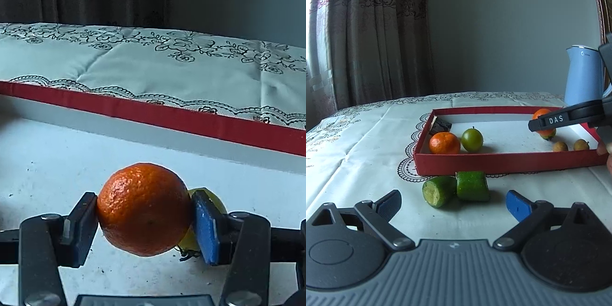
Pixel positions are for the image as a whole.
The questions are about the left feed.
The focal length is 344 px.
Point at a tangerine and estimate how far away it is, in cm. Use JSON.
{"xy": [145, 210], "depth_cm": 11.8}
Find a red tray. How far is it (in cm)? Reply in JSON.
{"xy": [161, 109], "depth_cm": 25.9}
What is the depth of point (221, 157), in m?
0.25
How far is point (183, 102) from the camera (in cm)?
34.5
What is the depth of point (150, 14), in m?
1.27
